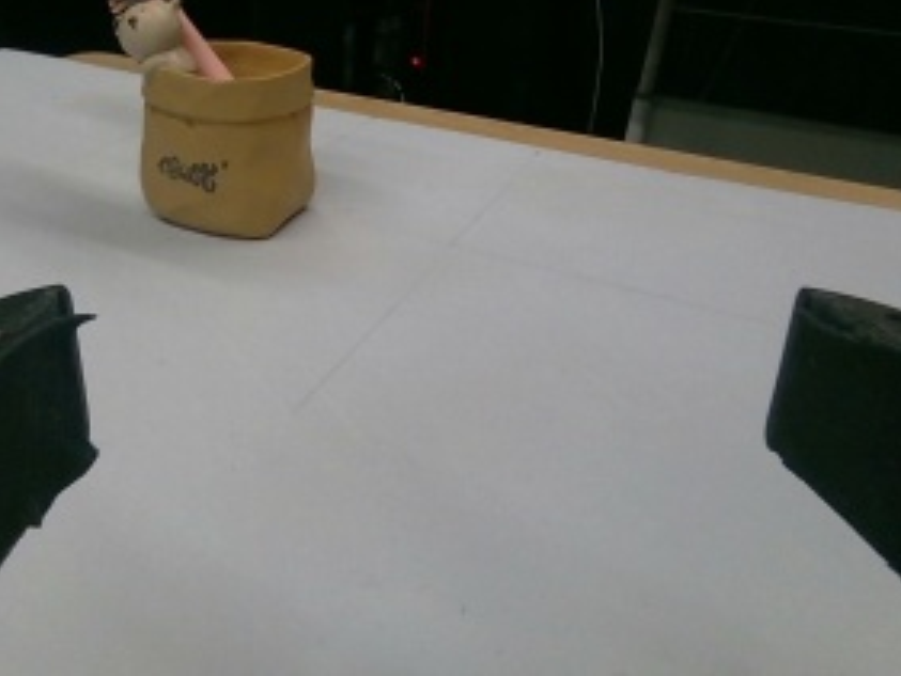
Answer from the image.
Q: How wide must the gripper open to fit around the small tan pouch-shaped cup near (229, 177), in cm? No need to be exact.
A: About 7 cm
